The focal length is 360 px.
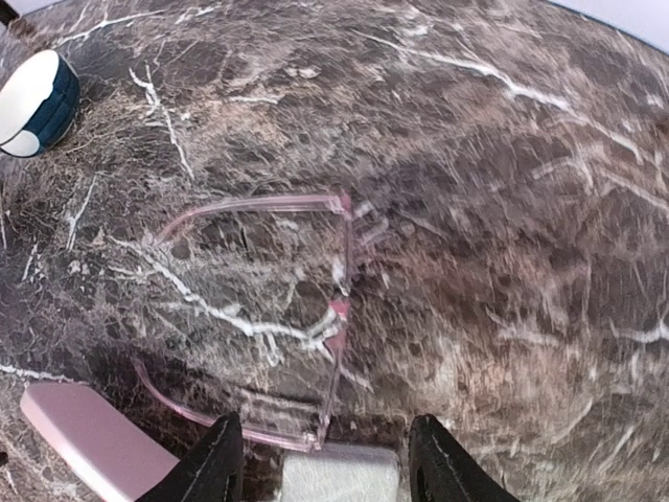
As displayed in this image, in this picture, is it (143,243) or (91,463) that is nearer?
(91,463)

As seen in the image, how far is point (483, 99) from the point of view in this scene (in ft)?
0.811

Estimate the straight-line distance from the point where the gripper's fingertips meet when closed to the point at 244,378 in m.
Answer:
0.143

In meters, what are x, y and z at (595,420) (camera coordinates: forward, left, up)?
(0.186, -0.193, -0.121)

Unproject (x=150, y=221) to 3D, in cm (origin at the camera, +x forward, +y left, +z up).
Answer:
(25.5, 13.6, 2.4)

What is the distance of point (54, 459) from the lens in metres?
0.220

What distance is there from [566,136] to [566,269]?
0.360ft

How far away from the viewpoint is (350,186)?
24.3 cm

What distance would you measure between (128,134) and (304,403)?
0.268m

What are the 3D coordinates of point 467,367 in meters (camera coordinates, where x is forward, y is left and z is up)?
(0.208, -0.091, -0.074)

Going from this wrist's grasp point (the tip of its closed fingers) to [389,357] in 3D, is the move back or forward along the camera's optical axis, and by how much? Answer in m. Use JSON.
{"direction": "forward", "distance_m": 0.122}

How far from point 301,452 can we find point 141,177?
0.781ft

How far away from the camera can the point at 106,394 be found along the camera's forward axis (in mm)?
229

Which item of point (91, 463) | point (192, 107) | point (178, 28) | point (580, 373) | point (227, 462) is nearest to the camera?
point (227, 462)

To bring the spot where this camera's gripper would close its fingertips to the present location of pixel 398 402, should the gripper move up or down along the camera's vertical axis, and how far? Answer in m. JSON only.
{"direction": "down", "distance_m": 0.042}

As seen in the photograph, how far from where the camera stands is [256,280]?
23.5 centimetres

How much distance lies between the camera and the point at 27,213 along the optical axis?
27.7 cm

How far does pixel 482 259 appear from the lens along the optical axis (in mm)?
222

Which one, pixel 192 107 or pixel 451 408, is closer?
pixel 451 408

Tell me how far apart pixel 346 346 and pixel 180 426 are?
0.432 ft

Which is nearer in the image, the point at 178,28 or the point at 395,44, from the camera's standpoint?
the point at 395,44

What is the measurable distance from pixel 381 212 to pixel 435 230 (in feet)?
0.125

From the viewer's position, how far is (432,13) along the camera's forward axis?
273mm

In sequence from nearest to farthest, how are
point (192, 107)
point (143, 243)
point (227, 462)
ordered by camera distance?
point (227, 462) < point (143, 243) < point (192, 107)

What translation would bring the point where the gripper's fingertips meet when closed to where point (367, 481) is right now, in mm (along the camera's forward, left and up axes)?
(75, -23, -74)

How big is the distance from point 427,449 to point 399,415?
138 millimetres

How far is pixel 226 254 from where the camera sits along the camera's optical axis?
0.242 m
